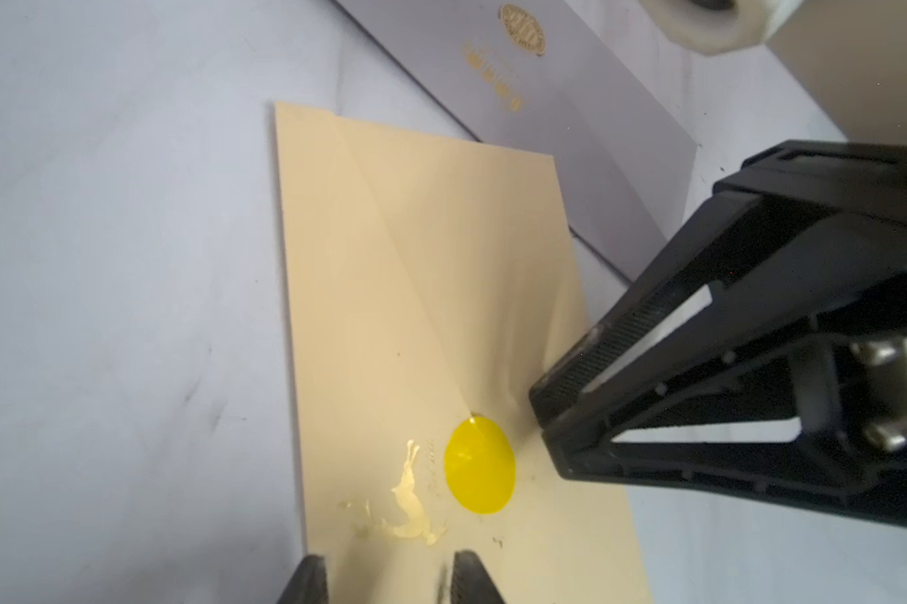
From the wrist camera view, how far is the grey card @ 452,42 from the fingertips?
0.175 meters

Looking at this photo, what's the depth of the yellow sticker @ 479,465?
0.131 meters

pointing line of jaws within 0.05 meters of the yellow sticker @ 479,465
(Y/N)
Y

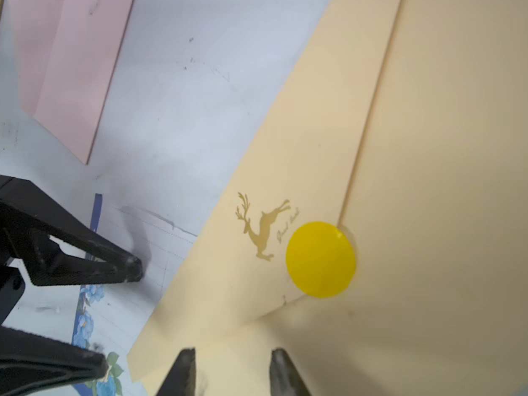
From the wrist camera view, how far is the round yellow sticker @ 320,258 from the fingertips?
0.048 meters

Looking at this photo, what's the depth of the gold deer @ 262,231?
0.121 meters

pointing line of jaws within 0.01 meters of the gold deer @ 262,231
(Y/N)
N

